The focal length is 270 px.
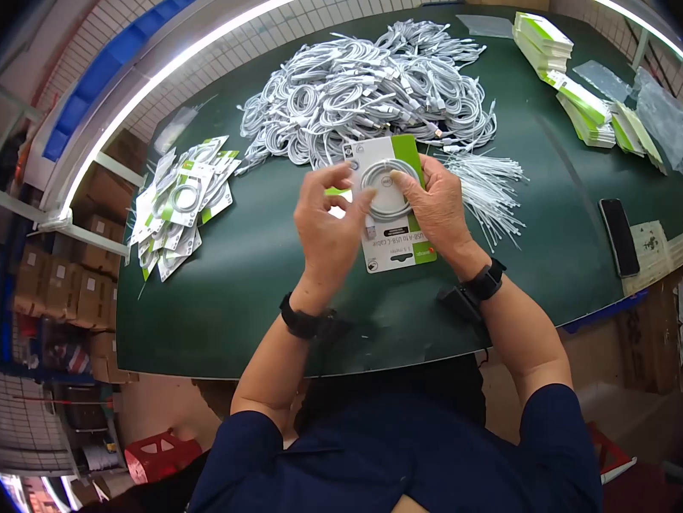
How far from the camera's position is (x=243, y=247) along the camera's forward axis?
1.933ft

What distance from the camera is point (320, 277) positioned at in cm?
31.3

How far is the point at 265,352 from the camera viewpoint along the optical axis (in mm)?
332

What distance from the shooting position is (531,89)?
1.452ft

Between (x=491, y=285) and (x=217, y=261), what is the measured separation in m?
0.577

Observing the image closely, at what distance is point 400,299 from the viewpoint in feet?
1.427

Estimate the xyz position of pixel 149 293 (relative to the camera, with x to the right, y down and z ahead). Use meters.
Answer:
(-0.561, 0.101, 0.619)

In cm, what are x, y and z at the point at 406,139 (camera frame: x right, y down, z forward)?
(8.7, -15.9, 32.7)

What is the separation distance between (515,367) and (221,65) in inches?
69.80

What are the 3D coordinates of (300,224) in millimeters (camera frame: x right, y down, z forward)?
(-46, -37, 297)

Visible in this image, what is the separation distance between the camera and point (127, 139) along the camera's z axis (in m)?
1.357

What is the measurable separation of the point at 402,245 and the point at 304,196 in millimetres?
149

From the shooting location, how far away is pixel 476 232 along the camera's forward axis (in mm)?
413

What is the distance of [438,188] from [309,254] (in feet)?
0.591

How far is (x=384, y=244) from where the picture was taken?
0.355 meters

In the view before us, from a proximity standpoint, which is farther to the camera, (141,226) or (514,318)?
(141,226)

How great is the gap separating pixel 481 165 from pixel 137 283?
986mm

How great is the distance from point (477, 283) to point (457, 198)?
4.45 inches

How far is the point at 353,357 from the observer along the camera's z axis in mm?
418
